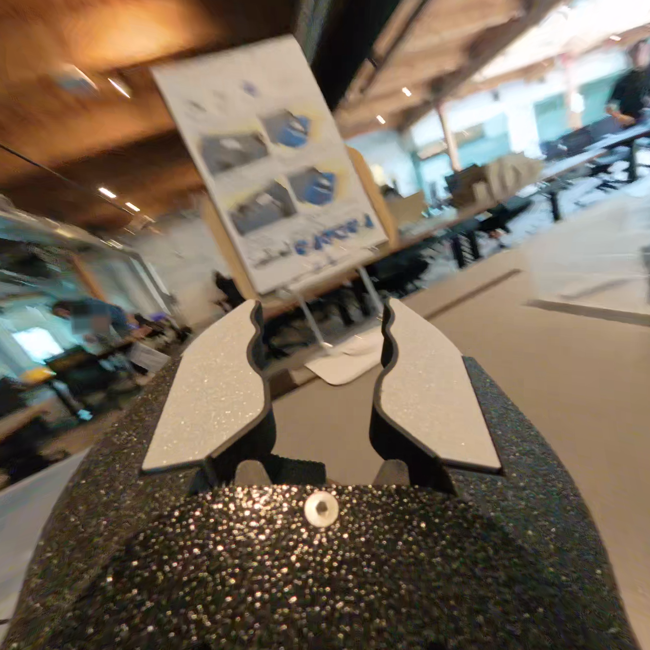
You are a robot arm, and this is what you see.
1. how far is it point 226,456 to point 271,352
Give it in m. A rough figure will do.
Looks like 2.67 metres.
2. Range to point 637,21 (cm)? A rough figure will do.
It's 401 centimetres away.
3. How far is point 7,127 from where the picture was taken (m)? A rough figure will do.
Roughly 3.15 metres.
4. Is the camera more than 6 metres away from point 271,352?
no
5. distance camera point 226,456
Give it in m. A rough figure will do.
About 0.06 metres from the camera.
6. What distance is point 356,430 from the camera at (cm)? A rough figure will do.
Depth: 33 centimetres.
